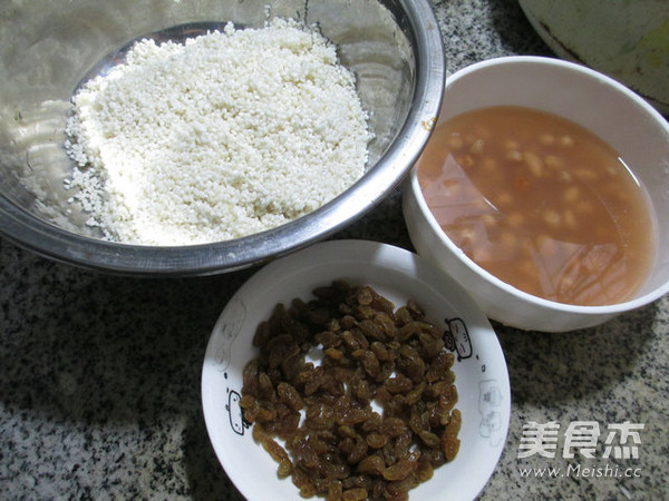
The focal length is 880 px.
How long is the white glutinous rice, measured along its longest visible side?
A: 31.6 centimeters B: 16.0 centimeters
=> B
What depth would a depth sensor at the camera report for the white glutinous rice?
A: 45.6 centimeters B: 23.7 centimeters
=> A
